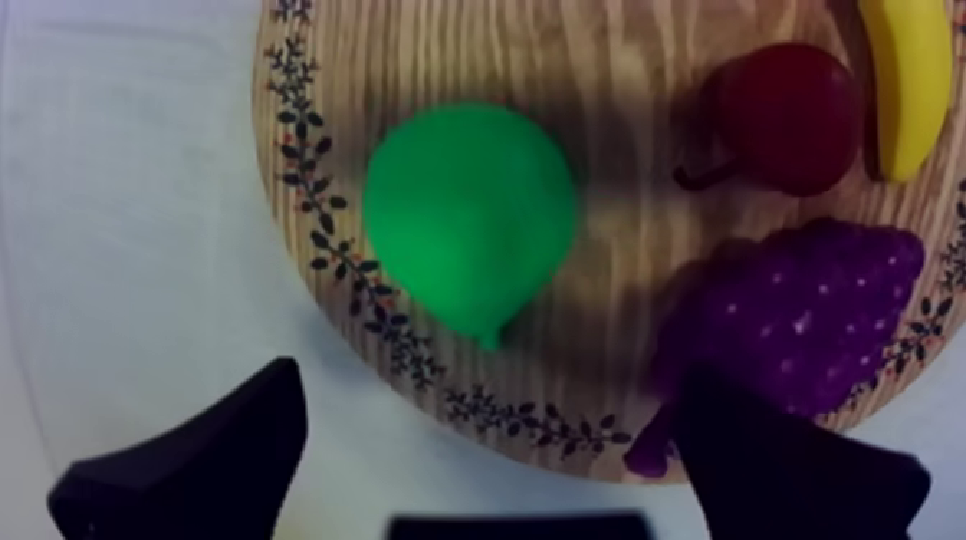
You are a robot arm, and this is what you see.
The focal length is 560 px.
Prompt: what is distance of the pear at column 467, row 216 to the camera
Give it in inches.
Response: About 6.4 inches

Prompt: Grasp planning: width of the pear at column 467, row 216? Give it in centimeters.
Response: About 7.0 centimeters

